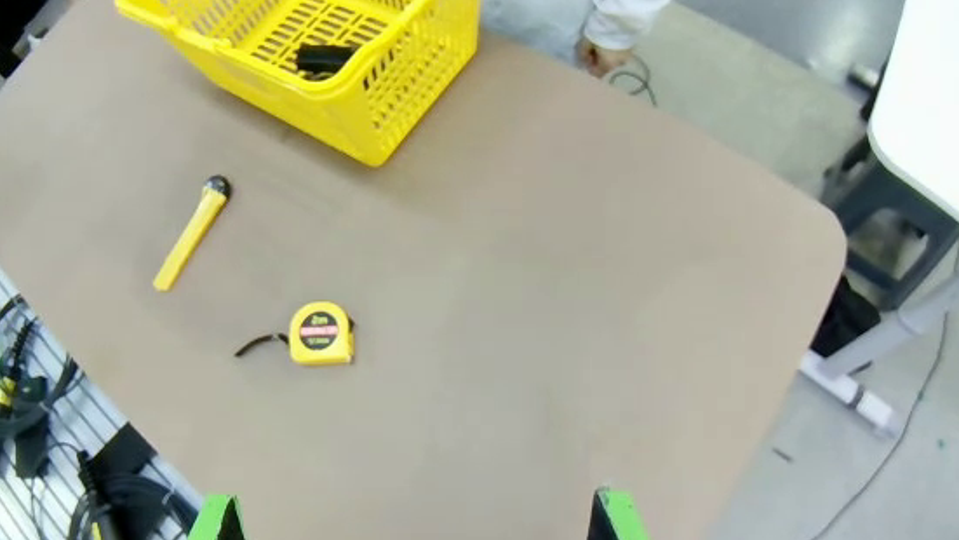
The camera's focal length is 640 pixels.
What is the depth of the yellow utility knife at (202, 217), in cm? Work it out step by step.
Actual span ~ 14.1 cm
Opposite edges: (164, 289), (224, 177)
Span in pixels = sqrt((224 - 164)**2 + (289 - 177)**2) = 127 px
Depth = focal length * actual span / span in pixels = 640 * 14.1 / 127 = 71.1 cm
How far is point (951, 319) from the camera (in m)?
1.275
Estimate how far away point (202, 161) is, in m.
0.715
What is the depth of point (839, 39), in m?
1.594
